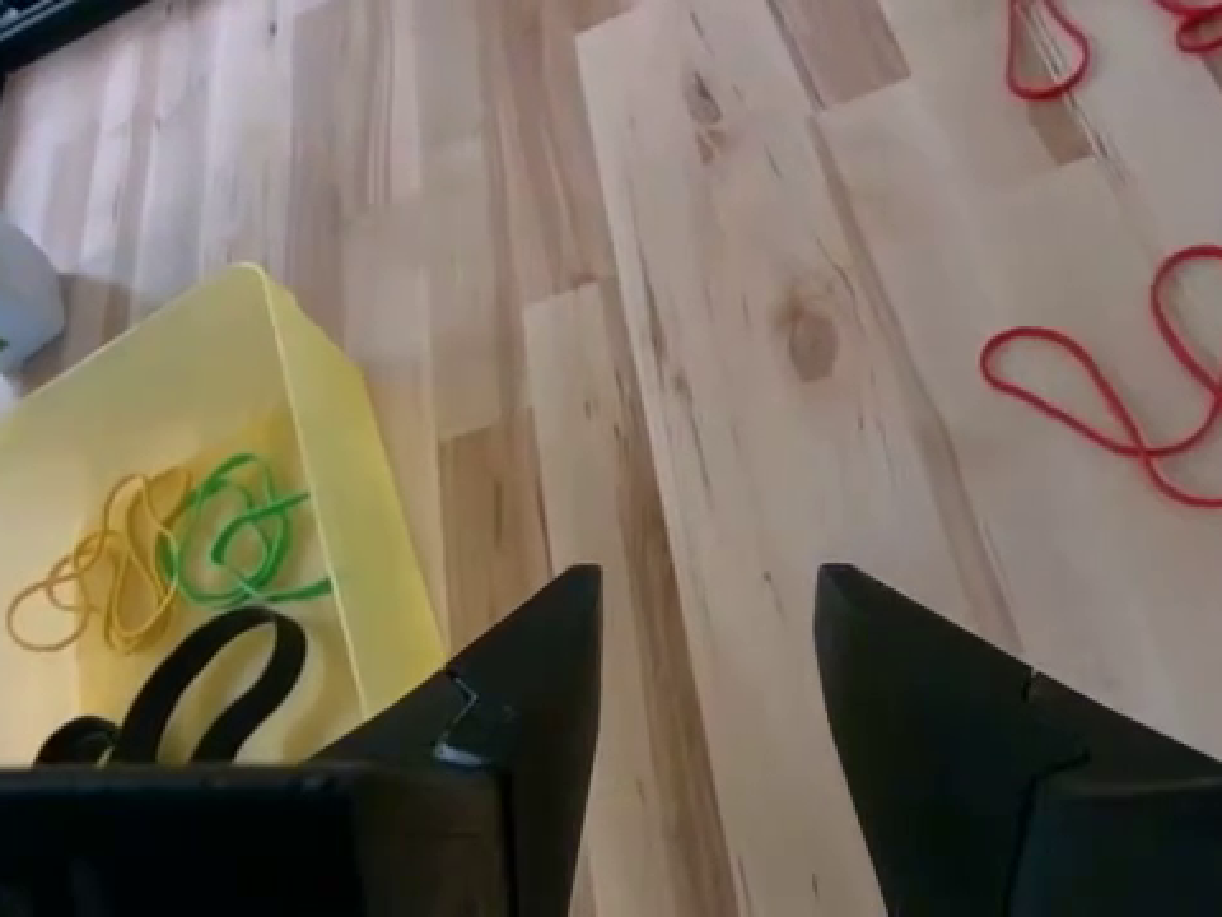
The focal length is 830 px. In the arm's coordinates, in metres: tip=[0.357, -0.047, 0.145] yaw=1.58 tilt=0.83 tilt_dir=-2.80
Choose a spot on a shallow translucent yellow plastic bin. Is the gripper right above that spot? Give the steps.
Shallow translucent yellow plastic bin: at (222, 370)
Spot straight below the gripper: (867, 735)
Offset right in the picture ≈ -0.244 m
Offset up in the picture ≈ 0.152 m
Picture right, in the arm's axes = (cos(yaw), sin(yaw)) = (cos(1.58), sin(1.58)) = (-0.009, 1.000)
Picture up, in the arm's axes = (-sin(yaw), cos(yaw)) = (-1.000, -0.009)
Move = offset right * picture right + offset up * picture up = -0.244 * (-0.009, 1.000) + 0.152 * (-1.000, -0.009) = (-0.150, -0.245) m
Target = tip + move = (0.357, -0.047) + (-0.150, -0.245) = (0.207, -0.292) m
Length of the move = sqrt((-0.150)^2 + (-0.245)^2) = 0.287 m
Lined up (within 0.02 m)? 0.287 >= 0.02, so no
